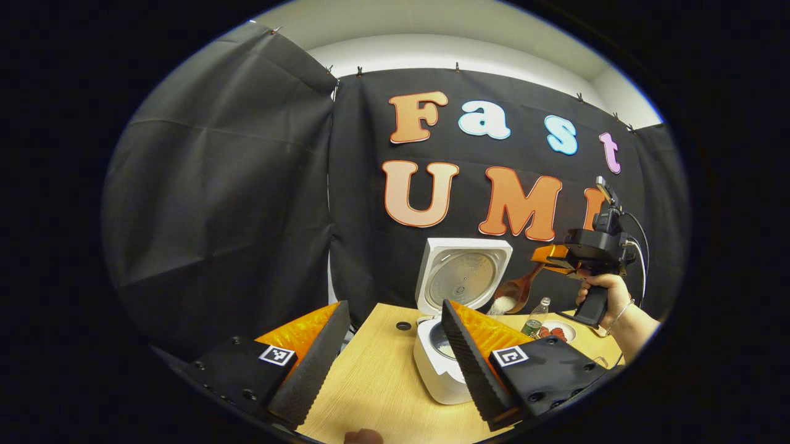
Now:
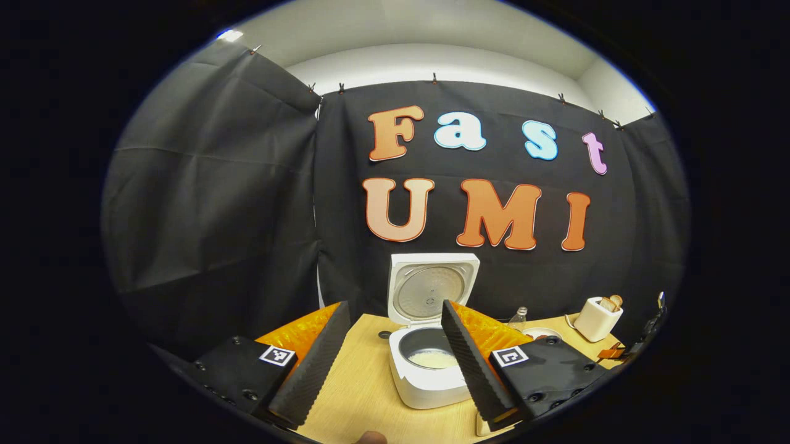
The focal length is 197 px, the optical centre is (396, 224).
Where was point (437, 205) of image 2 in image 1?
[460, 191]
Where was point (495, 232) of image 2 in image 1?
[517, 221]
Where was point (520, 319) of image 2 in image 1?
[543, 309]
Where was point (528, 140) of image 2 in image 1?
[550, 134]
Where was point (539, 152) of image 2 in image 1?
[560, 146]
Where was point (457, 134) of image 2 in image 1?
[481, 122]
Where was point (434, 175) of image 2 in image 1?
[458, 160]
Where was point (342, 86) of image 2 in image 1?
[360, 69]
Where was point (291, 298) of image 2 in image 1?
[301, 287]
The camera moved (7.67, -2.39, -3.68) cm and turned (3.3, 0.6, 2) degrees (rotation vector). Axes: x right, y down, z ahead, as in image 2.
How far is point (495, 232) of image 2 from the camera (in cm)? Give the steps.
In image 1: (517, 221)
Lens distortion: too large to triangulate
Estimated depth ~ 73.4 cm
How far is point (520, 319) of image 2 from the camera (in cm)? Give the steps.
In image 1: (543, 309)
Lens distortion: too large to triangulate
Estimated depth ~ 43.6 cm
